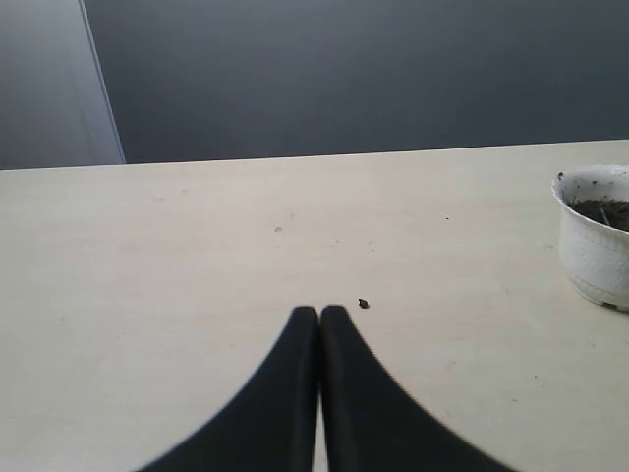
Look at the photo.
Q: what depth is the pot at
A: 39.8 cm.
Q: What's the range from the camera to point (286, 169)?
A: About 67.5 cm.
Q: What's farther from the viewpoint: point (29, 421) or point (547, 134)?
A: The farther one is point (547, 134).
